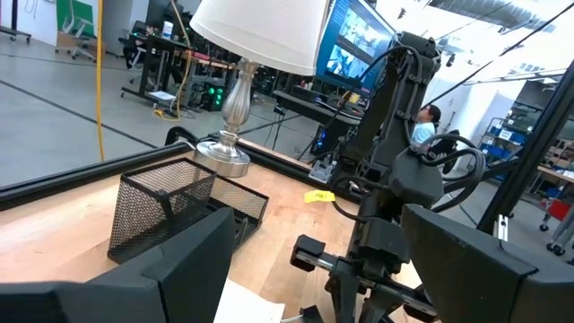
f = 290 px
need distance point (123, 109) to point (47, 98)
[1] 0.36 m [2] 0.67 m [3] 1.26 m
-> 2
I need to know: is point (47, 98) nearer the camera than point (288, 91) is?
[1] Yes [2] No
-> 2
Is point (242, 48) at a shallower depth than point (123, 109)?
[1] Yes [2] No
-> 1
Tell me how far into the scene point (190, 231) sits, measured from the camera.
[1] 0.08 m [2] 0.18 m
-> 1
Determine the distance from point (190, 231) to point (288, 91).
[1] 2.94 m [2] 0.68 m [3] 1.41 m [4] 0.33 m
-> 3
